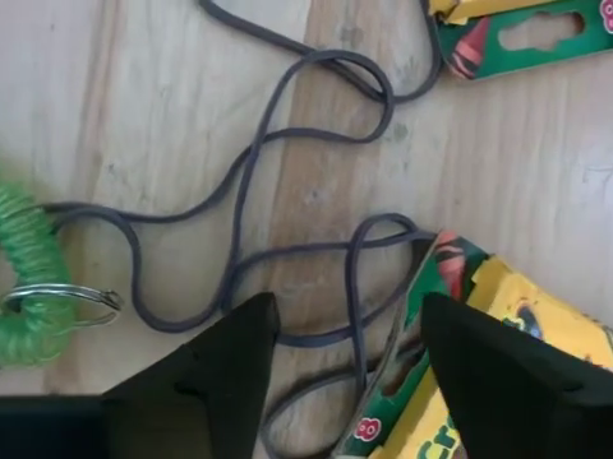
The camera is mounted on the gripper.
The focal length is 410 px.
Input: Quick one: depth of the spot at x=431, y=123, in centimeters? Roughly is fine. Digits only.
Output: 10
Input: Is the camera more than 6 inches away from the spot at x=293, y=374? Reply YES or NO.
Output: NO
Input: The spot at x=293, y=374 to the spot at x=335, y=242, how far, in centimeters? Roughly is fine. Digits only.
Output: 3
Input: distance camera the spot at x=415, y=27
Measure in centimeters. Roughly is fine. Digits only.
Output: 10
